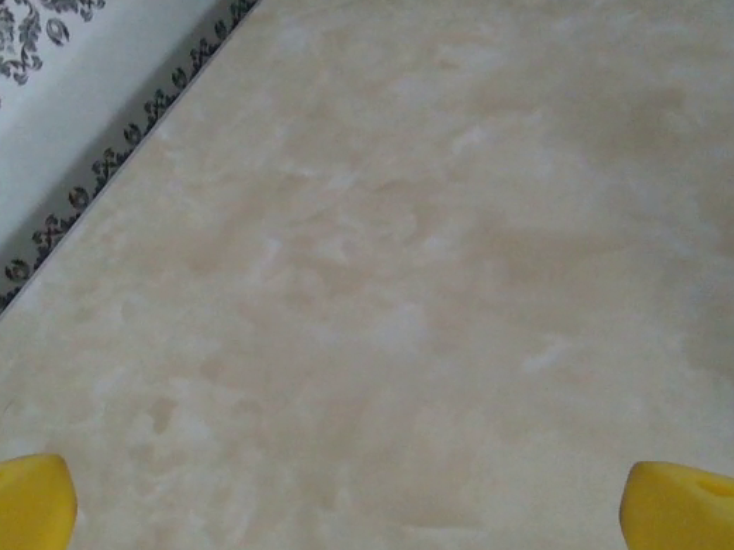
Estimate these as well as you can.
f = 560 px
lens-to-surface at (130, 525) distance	17.6 centimeters
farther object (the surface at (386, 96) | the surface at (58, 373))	the surface at (386, 96)
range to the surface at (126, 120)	36.9 centimeters
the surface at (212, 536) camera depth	16.8 centimeters
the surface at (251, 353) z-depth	20.5 centimeters
